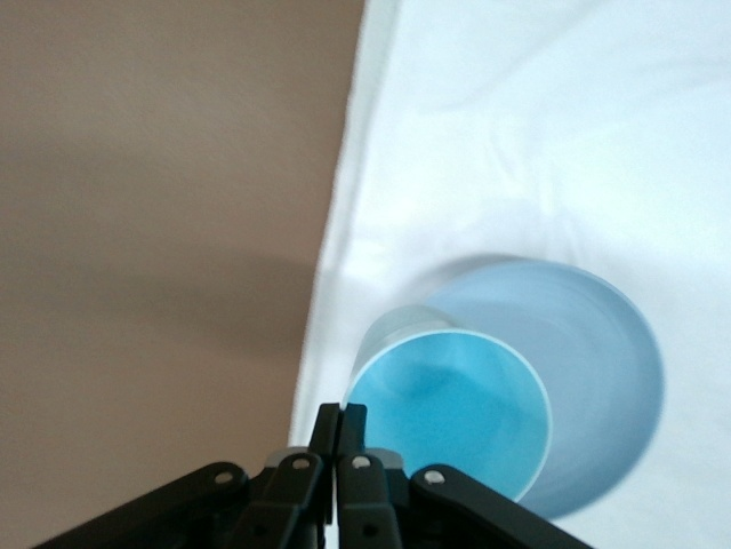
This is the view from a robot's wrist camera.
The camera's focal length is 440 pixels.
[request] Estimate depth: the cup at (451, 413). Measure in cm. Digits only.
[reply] 24.0
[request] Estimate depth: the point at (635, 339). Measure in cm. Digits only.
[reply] 31.3
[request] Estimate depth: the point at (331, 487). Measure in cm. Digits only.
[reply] 12.5
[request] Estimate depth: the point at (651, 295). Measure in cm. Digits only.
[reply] 31.3
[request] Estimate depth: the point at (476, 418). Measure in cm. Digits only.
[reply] 22.4
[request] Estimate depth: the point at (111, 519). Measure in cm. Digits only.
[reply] 9.4
